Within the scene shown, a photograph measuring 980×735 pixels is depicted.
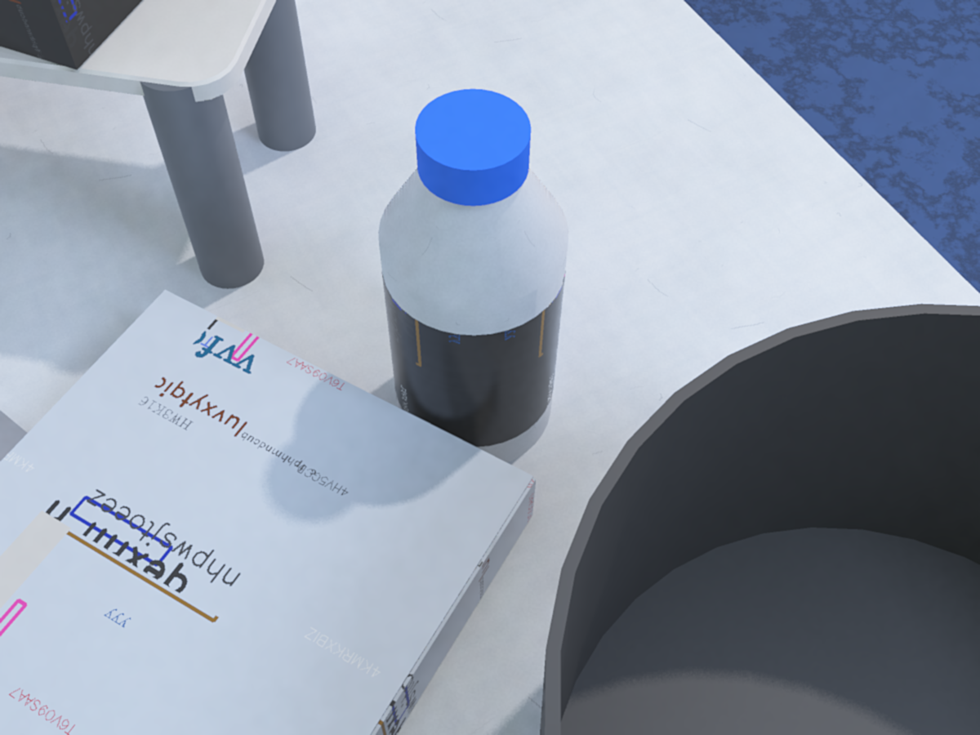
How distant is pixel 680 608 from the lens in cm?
33.8

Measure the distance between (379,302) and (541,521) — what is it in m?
0.109

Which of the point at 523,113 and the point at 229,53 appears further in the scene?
the point at 229,53

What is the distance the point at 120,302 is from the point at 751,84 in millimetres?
285

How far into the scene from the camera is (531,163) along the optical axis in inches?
17.90

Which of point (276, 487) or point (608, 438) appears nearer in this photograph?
point (276, 487)

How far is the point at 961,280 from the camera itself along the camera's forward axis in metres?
0.421

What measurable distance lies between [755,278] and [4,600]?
0.284 meters

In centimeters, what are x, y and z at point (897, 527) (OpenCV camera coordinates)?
(13.1, 5.1, 34.9)

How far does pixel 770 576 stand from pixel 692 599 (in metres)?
0.027

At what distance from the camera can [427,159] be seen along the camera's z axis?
0.905 ft

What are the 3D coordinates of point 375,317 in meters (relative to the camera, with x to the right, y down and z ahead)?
(-0.043, -0.019, 0.408)

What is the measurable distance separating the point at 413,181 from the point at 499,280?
3.6cm

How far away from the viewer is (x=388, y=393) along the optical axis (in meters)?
0.389

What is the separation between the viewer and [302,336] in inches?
15.87

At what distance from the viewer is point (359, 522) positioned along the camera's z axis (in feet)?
1.083

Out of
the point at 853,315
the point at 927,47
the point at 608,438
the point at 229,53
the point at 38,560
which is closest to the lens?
the point at 853,315

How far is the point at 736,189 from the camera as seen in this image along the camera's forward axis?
0.447m

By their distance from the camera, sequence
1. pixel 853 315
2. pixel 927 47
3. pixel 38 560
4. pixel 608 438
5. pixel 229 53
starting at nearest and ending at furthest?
pixel 853 315
pixel 38 560
pixel 229 53
pixel 608 438
pixel 927 47

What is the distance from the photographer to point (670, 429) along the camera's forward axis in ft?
0.836

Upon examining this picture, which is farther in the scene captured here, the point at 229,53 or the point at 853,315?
the point at 229,53

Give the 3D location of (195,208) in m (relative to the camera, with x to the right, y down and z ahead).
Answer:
(-0.103, -0.055, 0.379)

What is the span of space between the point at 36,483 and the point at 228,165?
0.121 m
